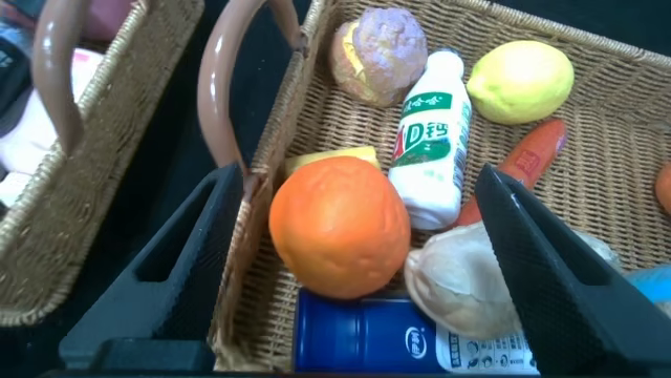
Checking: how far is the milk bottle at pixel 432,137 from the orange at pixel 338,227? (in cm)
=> 11 centimeters
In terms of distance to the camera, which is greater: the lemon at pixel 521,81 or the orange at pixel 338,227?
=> The lemon
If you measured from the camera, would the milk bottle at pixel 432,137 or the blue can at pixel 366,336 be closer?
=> The blue can
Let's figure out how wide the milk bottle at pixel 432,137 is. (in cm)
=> 5 centimeters
